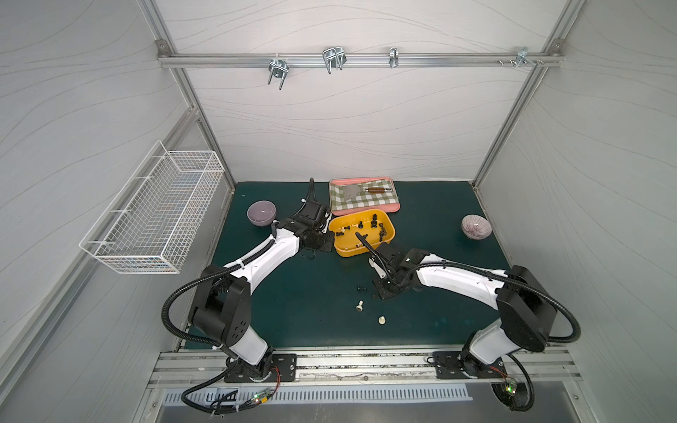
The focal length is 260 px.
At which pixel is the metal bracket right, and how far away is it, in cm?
(522, 57), 77.8 cm
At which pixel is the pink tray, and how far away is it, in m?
(346, 196), 1.176 m
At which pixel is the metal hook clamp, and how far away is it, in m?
(394, 60), 0.792 m
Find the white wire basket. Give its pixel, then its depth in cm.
(151, 223), 69.6 cm
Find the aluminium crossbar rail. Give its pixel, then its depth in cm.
(166, 60), 78.1 cm
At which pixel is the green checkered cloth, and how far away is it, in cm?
(361, 199), 116.9 cm
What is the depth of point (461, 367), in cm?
74.4
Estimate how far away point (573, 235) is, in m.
0.75
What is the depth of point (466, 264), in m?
0.54
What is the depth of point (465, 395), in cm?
71.5
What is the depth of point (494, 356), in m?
0.59
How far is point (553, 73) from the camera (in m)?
0.83
